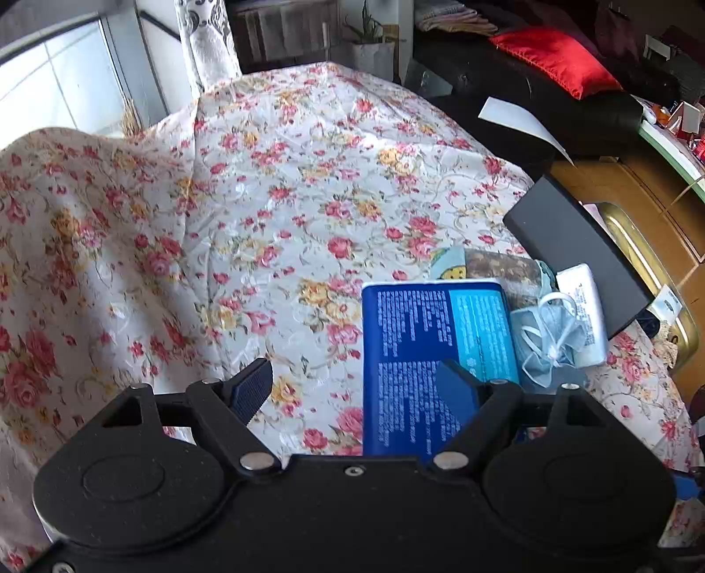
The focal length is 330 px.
Need depth of the spot at (573, 70) from the camera. Use centimeters. Number only.
70.7
Depth of the spot at (184, 326) from the viewer in centimeters? Number only.
24.2
Camera-to-spot at (127, 57) range in centimeters? Number only.
68.5
Which one is more in the foreground, the spot at (220, 286) or the spot at (408, 365)?
spot at (408, 365)
Check whether the distance from the camera to the spot at (186, 306) is below 10 centimetres.
nope
Checking: how far is the spot at (298, 247) from my camera right now in centimeters? Number only.
29.2
